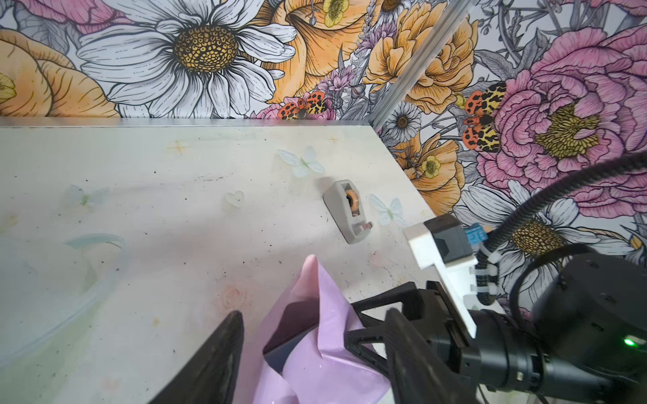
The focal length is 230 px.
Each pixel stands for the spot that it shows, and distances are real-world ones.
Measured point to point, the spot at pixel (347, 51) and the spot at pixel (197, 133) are 38.1 cm apart.
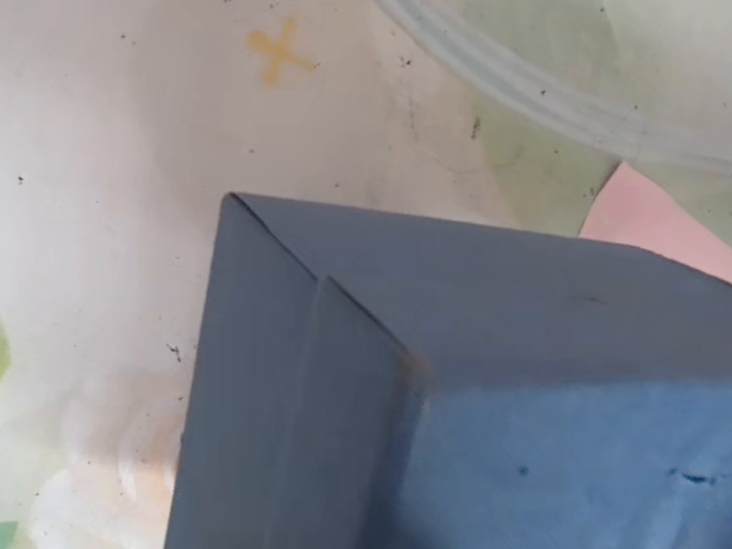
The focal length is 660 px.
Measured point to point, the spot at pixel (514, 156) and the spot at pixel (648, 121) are 6.9 cm apart.
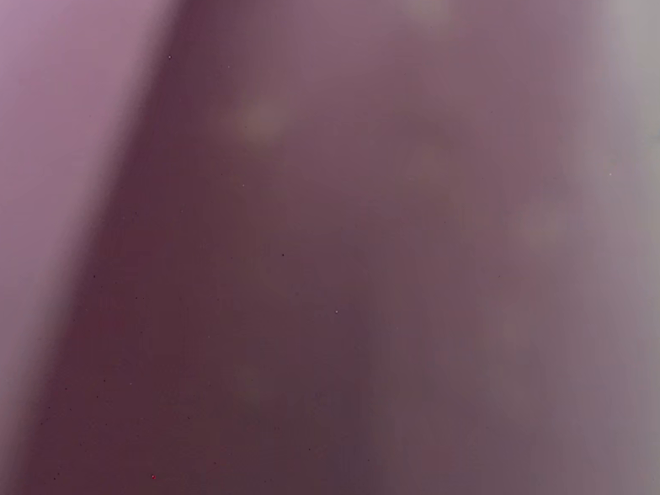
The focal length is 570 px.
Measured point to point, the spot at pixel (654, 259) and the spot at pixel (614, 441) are 2.2 cm apart.
